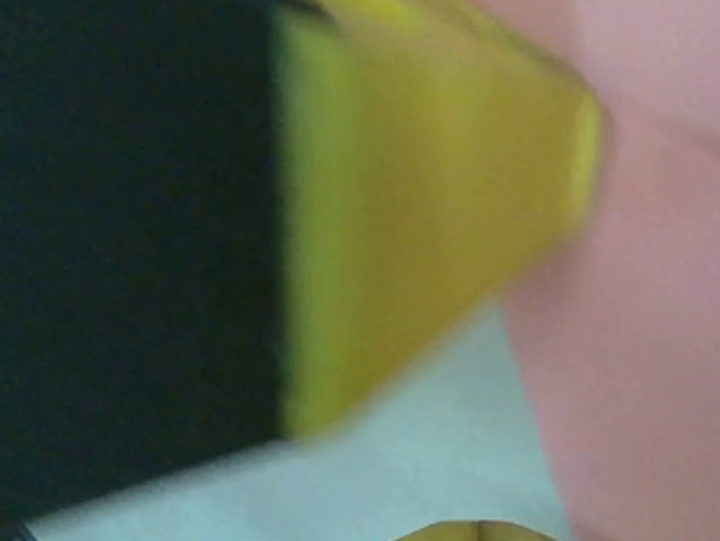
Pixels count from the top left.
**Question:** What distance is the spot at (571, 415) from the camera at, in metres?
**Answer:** 0.097 m.

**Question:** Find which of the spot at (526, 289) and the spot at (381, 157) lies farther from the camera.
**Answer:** The spot at (526, 289).

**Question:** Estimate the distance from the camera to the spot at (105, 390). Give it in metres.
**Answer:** 0.067 m.

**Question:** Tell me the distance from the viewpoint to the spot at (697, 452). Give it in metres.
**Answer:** 0.085 m.

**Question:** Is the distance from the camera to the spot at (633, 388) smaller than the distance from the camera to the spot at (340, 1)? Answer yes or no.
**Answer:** No.

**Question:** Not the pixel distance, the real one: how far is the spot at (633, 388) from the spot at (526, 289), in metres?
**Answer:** 0.017 m.

